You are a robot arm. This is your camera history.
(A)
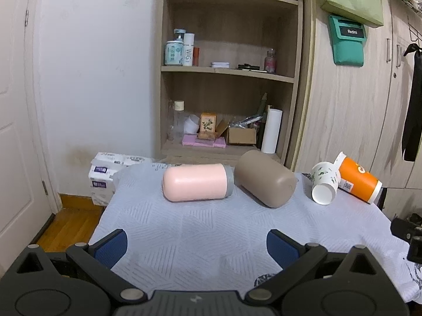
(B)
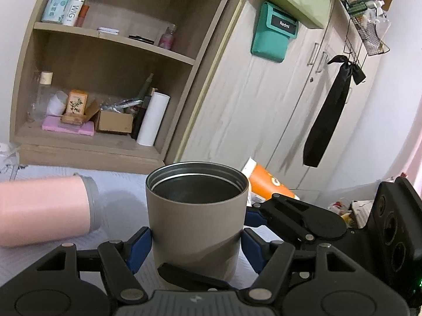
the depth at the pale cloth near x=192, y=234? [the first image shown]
Estimated at 30.3 cm.

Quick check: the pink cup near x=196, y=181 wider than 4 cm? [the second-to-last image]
Yes

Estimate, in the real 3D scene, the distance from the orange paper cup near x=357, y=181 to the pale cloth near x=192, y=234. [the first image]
Straight line: 39.3 cm.

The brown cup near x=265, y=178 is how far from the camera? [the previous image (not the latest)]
Maybe 35.1 cm.

